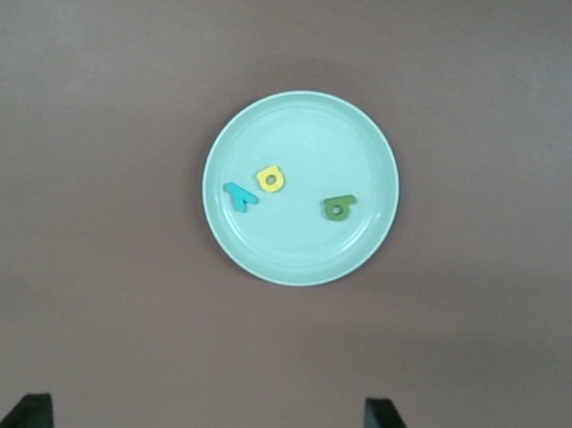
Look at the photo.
| camera depth of the spot at (112, 171) (cm) | 55 |
| estimated depth of the spot at (474, 404) (cm) | 61 |
| point-to-point distance the spot at (112, 171)–the spot at (7, 74) (cm) | 15 |
| the spot at (7, 74) range from camera (cm) | 53 |
| camera depth of the spot at (304, 78) (cm) | 55 |
